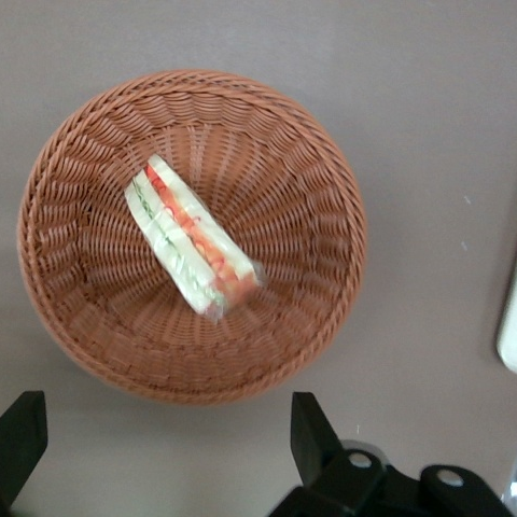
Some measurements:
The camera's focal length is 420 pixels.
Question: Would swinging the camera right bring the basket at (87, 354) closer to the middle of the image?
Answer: no

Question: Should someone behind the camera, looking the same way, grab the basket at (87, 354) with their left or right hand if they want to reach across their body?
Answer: right

